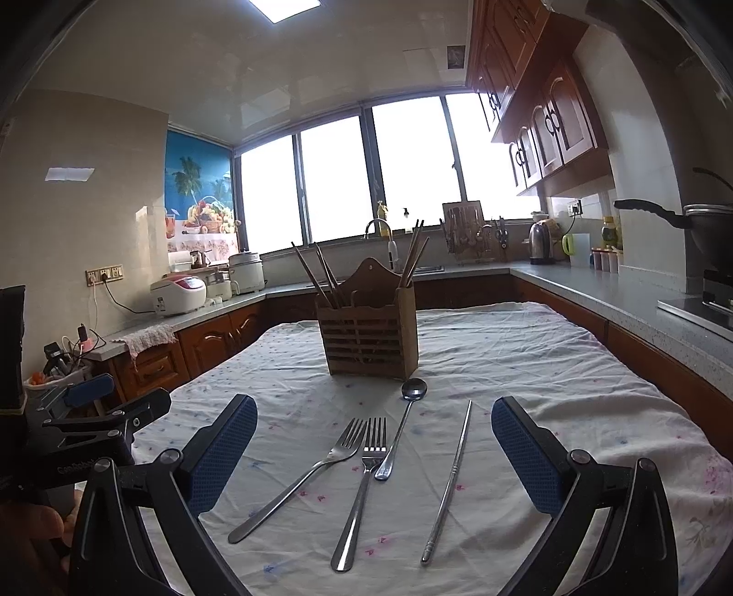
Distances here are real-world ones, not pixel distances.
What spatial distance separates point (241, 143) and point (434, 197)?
196.6 centimetres

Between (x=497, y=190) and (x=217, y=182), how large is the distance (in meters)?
2.37

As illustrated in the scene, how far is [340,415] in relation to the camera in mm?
340

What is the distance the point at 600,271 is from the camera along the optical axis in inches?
33.52

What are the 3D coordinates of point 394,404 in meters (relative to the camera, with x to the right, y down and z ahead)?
(0.028, 0.116, 0.352)

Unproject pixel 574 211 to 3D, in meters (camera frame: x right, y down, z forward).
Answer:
(1.256, -0.637, 1.336)

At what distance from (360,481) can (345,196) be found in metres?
2.26

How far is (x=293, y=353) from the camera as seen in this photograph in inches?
23.77

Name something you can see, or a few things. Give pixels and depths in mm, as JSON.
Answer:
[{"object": "metal chopstick", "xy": [451, 482], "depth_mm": 200}, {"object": "white flowered cloth", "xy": [549, 366], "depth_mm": 360}, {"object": "spoon", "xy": [403, 426], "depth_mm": 299}, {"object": "wooden utensil holder", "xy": [369, 330], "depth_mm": 424}]

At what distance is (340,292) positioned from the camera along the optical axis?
494mm

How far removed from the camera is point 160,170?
1.33 meters

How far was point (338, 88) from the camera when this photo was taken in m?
1.66

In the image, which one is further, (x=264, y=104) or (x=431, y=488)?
(x=264, y=104)

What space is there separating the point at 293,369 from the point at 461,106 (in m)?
2.36

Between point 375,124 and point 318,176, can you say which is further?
point 318,176

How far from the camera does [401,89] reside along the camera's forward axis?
1.76 meters

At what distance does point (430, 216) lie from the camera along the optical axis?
2.04m

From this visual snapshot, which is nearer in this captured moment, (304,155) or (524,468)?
(524,468)
